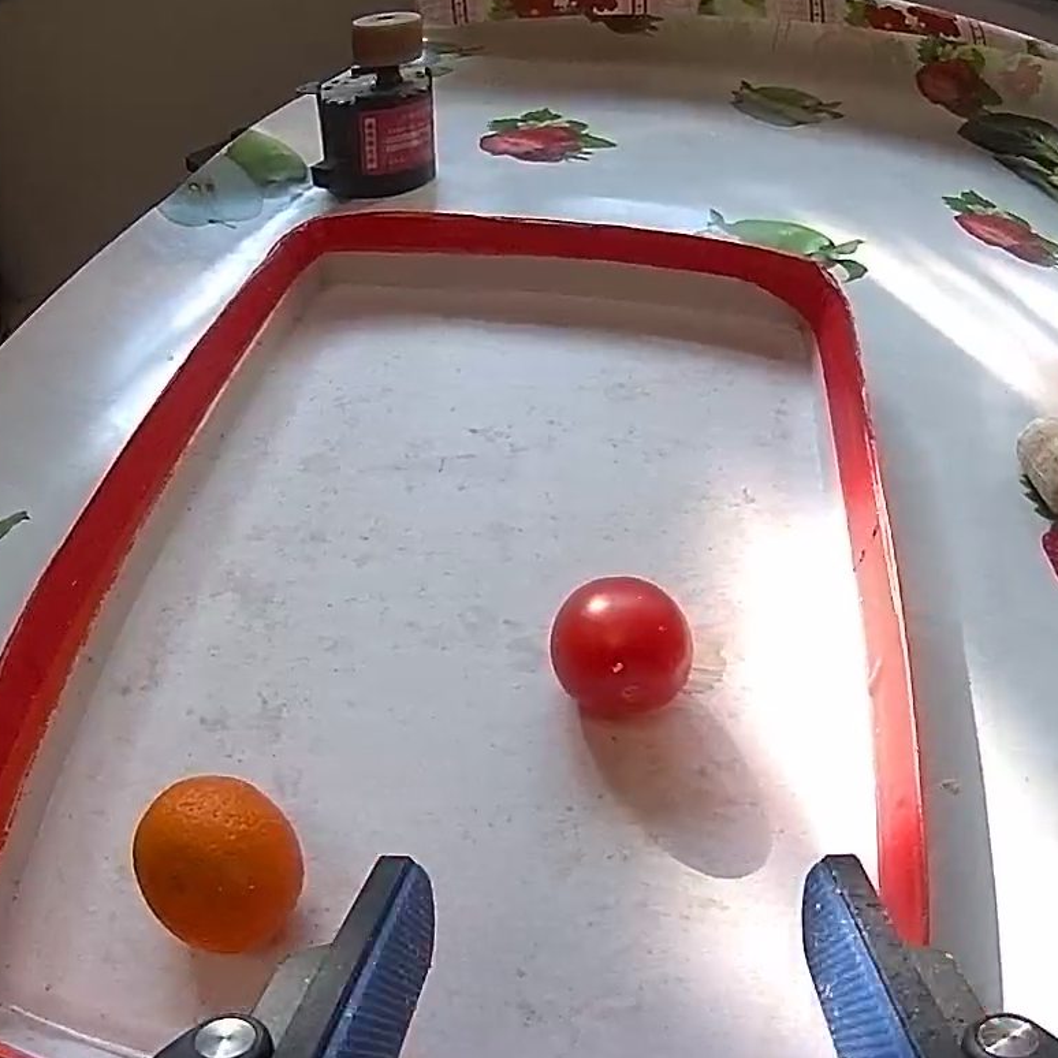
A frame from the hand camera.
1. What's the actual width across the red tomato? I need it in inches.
About 1.2 inches.
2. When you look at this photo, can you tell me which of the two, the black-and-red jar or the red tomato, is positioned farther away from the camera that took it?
Farther: the black-and-red jar
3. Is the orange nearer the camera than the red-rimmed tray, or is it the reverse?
The orange is nearer.
